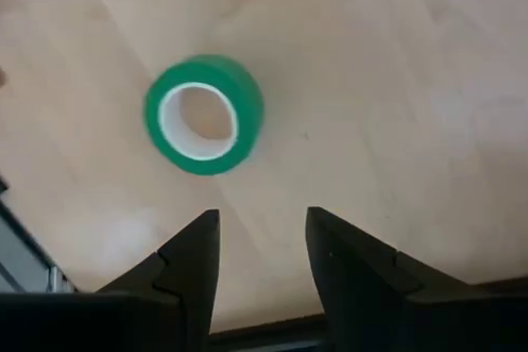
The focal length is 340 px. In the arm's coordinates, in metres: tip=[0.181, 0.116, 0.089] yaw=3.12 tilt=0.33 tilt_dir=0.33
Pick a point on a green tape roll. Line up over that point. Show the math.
Green tape roll: pixel (205, 115)
Where the gripper would land: (301, 121)
Gap right in the image ≈ -0.056 m
Gap up in the image ≈ -0.002 m
Image right, in the arm's axes = (cos(yaw), sin(yaw)) = (cos(3.12), sin(3.12)) = (-1.000, 0.022)
Image up, in the arm's axes = (-sin(yaw), cos(yaw)) = (-0.022, -1.000)
Move = gap right × image right + gap up × image up = -0.056 × (-1.000, 0.022) + (-0.002) × (-0.022, -1.000) = (0.056, 0.001) m
Target = tip + move = (0.181, 0.116) + (0.056, 0.001) = (0.237, 0.117) m
Distance to move = √(0.056² + 0.001²) = 0.056 m
Lined up already (within 0.02 m)? 0.056 ≥ 0.02, so no
